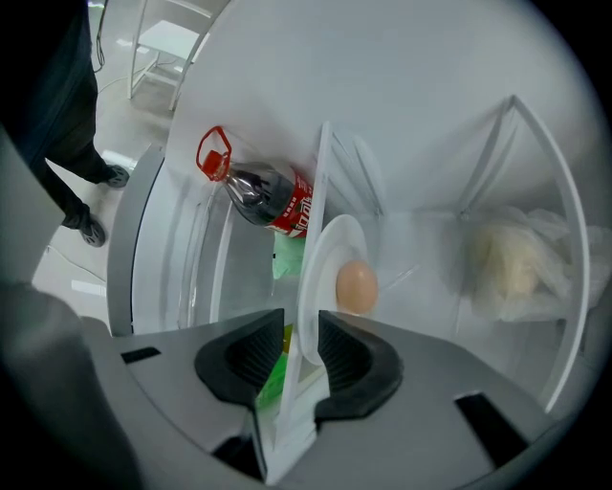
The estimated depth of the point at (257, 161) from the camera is 20.7 cm.
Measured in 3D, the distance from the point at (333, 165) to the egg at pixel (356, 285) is 16.9 cm.
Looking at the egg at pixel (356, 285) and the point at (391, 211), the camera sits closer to the egg at pixel (356, 285).
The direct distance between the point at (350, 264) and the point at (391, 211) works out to 24.8 cm.
